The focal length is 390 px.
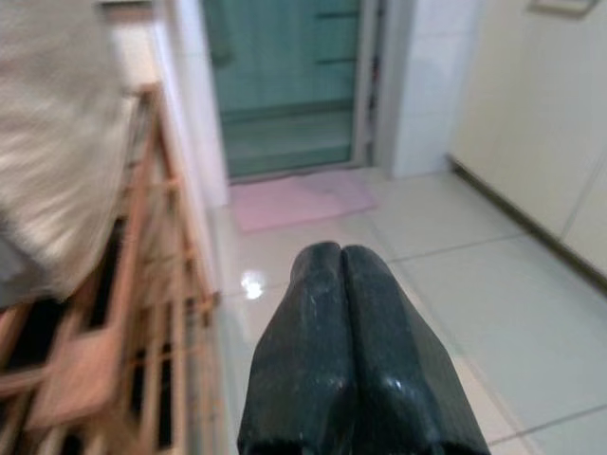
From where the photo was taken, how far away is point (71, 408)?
0.23m

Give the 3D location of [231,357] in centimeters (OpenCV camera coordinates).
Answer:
(-17.4, 30.7, 95.0)

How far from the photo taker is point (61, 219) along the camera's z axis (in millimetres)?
270

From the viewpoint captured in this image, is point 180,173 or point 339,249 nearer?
point 339,249

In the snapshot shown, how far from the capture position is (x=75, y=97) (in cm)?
34.2

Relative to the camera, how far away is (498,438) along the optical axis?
80.1cm

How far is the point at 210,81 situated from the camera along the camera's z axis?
1.17m

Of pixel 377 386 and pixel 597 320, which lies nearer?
pixel 377 386

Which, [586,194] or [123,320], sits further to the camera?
[586,194]

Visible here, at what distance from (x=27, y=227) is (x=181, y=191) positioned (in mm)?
574

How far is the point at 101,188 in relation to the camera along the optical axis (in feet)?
1.16

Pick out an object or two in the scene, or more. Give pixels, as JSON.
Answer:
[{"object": "pink mat", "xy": [299, 199]}]

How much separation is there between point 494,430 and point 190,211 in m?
0.81

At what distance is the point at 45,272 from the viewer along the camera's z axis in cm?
24.9

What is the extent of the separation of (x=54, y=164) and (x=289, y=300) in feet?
0.91

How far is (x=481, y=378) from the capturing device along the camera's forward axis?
0.89 m

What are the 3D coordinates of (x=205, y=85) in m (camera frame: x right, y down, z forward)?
(-0.298, -0.456, 1.172)

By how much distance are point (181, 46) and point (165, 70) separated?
0.49 m
